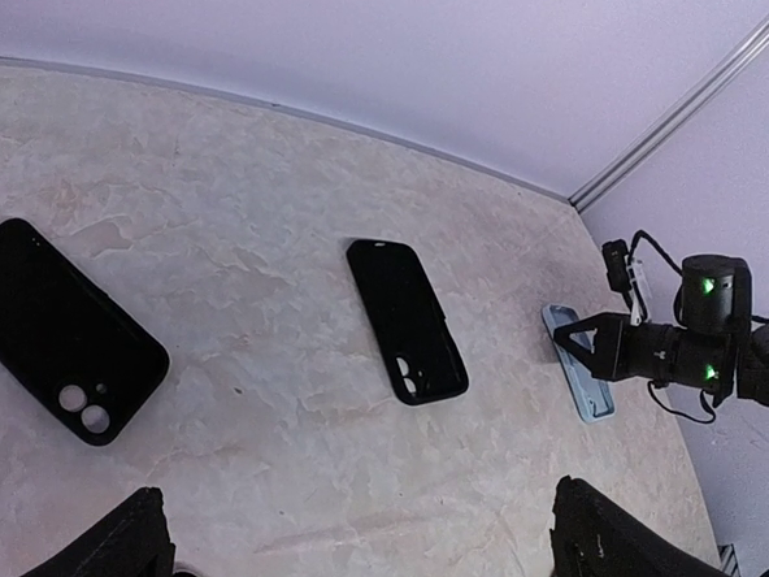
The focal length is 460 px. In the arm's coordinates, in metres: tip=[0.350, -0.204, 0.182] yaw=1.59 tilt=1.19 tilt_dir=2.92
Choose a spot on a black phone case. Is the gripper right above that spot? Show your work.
Black phone case: pixel (403, 309)
Spot straight below the gripper: (198, 554)
Error right in the image ≈ 0.144 m
Error up in the image ≈ 0.208 m
Image right, in the arm's axes = (cos(yaw), sin(yaw)) = (cos(1.59), sin(1.59)) = (-0.019, 1.000)
Image up, in the arm's axes = (-sin(yaw), cos(yaw)) = (-1.000, -0.019)
Move = error right × image right + error up × image up = 0.144 × (-0.019, 1.000) + 0.208 × (-1.000, -0.019) = (-0.211, 0.140) m
New position = tip + move = (0.350, -0.204) + (-0.211, 0.140) = (0.139, -0.064) m
Length of the move = √((-0.211)² + 0.140²) = 0.253 m
Lined up (within 0.02 m)? 0.253 ≥ 0.02, so no
